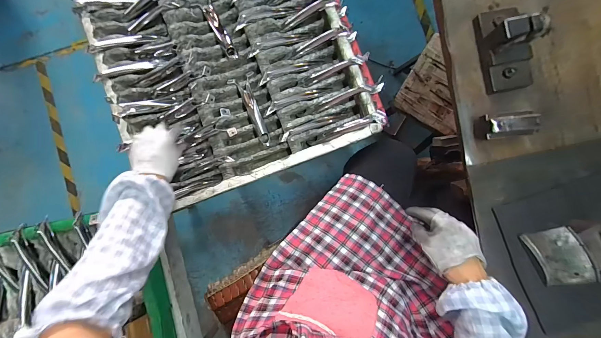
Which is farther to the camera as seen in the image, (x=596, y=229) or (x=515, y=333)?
(x=596, y=229)

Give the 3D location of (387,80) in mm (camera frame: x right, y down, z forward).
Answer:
(383, -392, 1208)

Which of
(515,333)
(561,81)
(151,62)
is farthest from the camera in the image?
(151,62)

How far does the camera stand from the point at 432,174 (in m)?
0.767

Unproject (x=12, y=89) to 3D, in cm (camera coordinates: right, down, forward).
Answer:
(-135.3, -37.5, 125.3)

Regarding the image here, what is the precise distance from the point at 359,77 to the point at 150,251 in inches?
20.32

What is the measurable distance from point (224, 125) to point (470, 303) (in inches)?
21.89

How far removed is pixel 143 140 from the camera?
48.5 centimetres

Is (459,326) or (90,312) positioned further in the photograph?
(459,326)

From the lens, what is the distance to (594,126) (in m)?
0.444

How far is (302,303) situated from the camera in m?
0.428

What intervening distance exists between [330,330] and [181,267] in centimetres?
48.5

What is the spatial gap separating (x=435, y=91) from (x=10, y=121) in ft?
5.932

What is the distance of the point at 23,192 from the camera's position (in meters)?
1.217

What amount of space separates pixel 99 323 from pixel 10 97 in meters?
1.542

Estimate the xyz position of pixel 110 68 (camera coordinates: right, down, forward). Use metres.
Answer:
(-0.426, -0.224, 0.599)

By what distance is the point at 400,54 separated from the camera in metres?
1.191

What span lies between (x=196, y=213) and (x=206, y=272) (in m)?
0.265

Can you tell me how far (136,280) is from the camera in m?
0.405

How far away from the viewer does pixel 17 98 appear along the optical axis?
1250 mm

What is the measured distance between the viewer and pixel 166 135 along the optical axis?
502 millimetres

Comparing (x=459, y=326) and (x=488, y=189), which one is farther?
(x=488, y=189)

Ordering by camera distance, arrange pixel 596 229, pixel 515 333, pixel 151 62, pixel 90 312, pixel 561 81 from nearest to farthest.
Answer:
1. pixel 90 312
2. pixel 515 333
3. pixel 596 229
4. pixel 561 81
5. pixel 151 62
